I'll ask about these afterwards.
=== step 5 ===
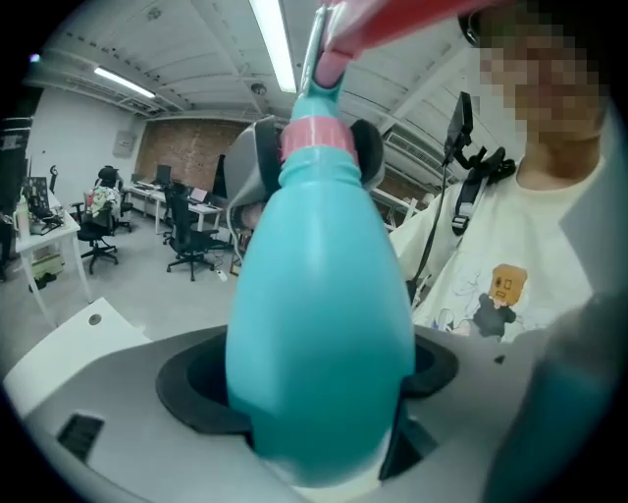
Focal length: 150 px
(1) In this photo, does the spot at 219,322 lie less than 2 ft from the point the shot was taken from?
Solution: No.
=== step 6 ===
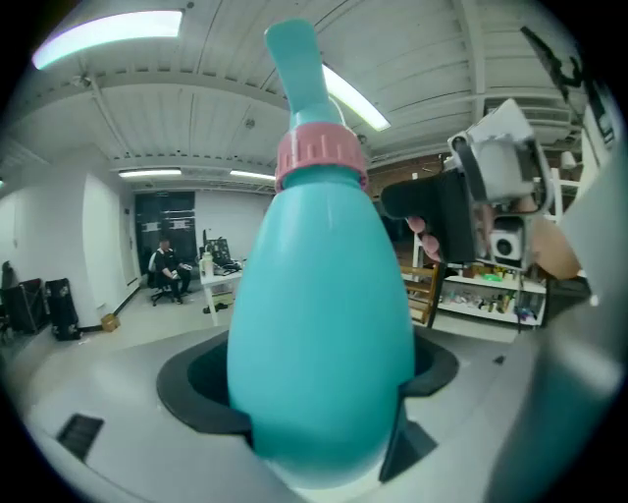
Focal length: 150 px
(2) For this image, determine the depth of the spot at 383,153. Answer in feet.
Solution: 9.7 ft.
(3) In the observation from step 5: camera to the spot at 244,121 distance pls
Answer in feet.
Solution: 8.0 ft.
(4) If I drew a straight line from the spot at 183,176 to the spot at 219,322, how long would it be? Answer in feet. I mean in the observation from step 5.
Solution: 12.0 ft.
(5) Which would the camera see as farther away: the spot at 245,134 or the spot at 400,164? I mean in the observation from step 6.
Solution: The spot at 400,164.
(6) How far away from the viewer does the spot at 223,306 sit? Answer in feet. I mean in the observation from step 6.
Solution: 8.1 ft.
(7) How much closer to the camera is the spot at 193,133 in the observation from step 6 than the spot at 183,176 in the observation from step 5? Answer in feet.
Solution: 3.1 ft.
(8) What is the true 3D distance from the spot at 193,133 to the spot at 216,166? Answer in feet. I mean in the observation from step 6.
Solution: 4.0 ft.
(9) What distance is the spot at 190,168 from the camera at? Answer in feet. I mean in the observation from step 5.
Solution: 8.9 ft.
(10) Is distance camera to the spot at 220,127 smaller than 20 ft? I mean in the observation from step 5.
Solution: Yes.
